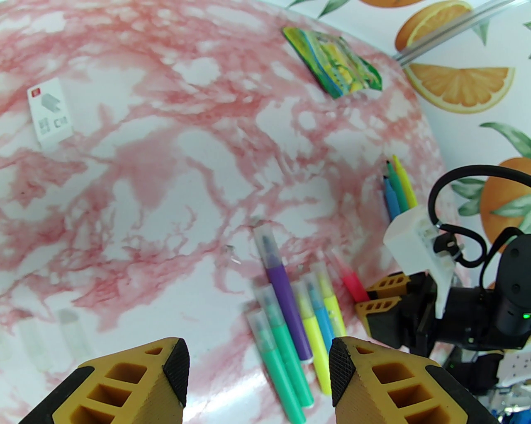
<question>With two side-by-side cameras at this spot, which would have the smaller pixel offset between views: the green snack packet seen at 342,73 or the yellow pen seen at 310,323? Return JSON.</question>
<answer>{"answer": "the green snack packet"}</answer>
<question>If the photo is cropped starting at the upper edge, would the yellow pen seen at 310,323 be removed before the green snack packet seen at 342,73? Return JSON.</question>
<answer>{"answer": "no"}</answer>
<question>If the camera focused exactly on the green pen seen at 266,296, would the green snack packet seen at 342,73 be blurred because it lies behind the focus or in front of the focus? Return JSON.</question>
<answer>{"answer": "behind the focus"}</answer>
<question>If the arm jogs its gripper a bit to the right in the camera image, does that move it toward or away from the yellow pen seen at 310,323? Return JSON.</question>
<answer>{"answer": "toward"}</answer>
